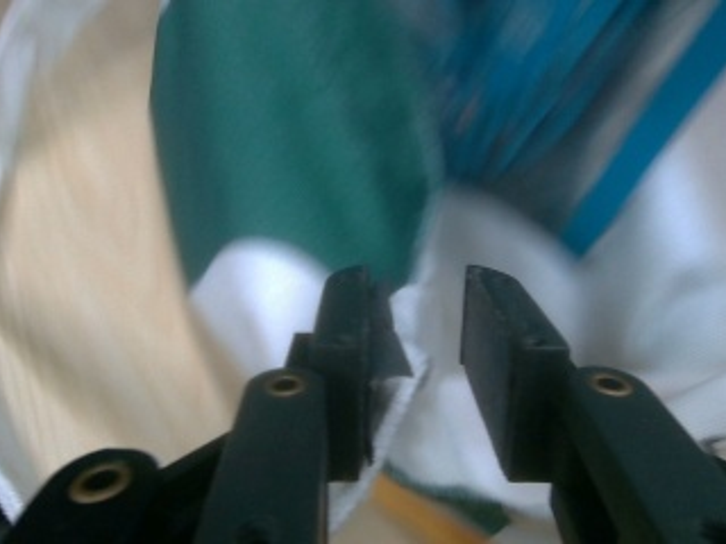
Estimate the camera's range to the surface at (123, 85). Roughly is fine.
The camera is separated from the surface at (123, 85) by 0.24 meters.
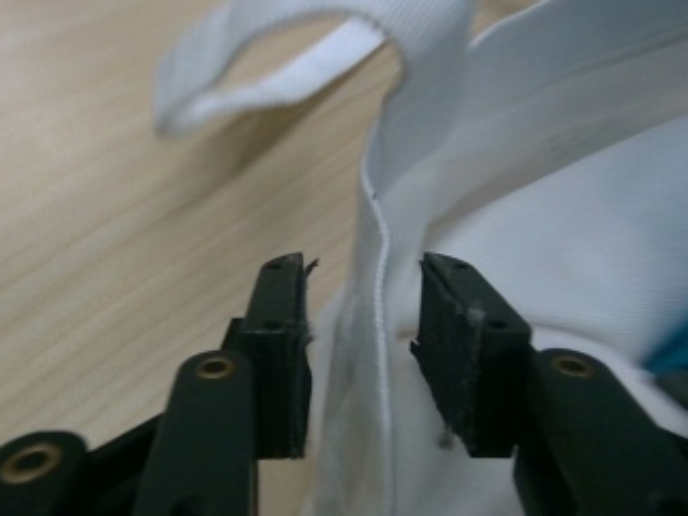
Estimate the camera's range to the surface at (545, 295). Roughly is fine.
The camera is separated from the surface at (545, 295) by 0.16 meters.
